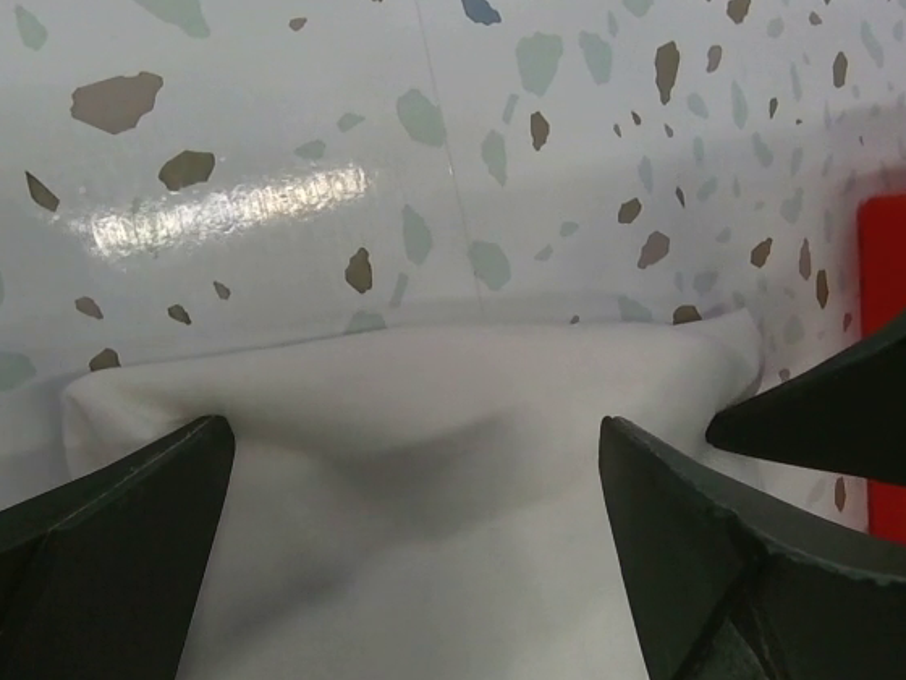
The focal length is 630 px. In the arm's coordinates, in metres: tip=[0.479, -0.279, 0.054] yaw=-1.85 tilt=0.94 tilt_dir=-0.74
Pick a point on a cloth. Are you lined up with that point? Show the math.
Cloth: pixel (413, 556)
Where the gripper would land if lowered straight down: (367, 414)
Gap right in the picture ≈ 0.017 m
Gap up in the picture ≈ -0.043 m
Picture right, in the arm's axes = (cos(yaw), sin(yaw)) = (cos(-1.85), sin(-1.85)) = (-0.276, -0.961)
Picture up, in the arm's axes = (-sin(yaw), cos(yaw)) = (0.961, -0.276)
Move = gap right * picture right + gap up * picture up = 0.017 * (-0.276, -0.961) + (-0.043) * (0.961, -0.276) = (-0.046, -0.004) m
New position = tip + move = (0.479, -0.279) + (-0.046, -0.004) = (0.433, -0.283) m
Distance to move = sqrt((-0.046)^2 + (-0.004)^2) = 0.046 m
Lined up (within 0.02 m)? 0.046 >= 0.02, so no
